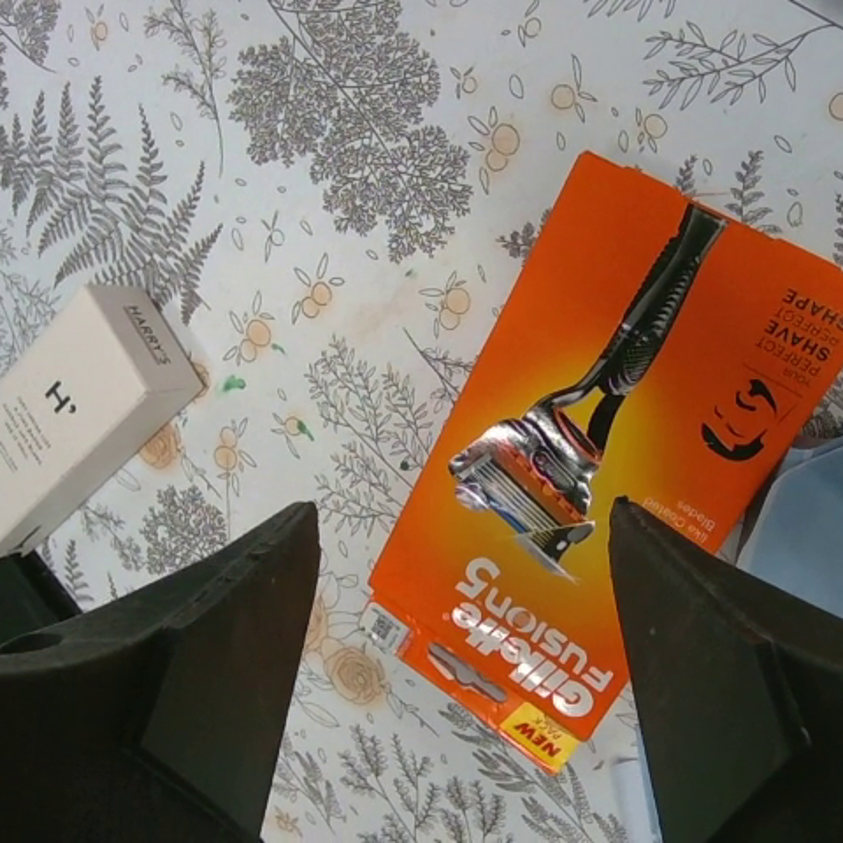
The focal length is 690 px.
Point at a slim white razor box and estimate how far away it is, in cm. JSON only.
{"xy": [108, 373], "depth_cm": 28.9}
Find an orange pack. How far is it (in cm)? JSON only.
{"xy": [670, 341], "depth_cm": 21.3}
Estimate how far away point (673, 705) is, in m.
0.103
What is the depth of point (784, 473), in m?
0.205
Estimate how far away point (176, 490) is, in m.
0.331
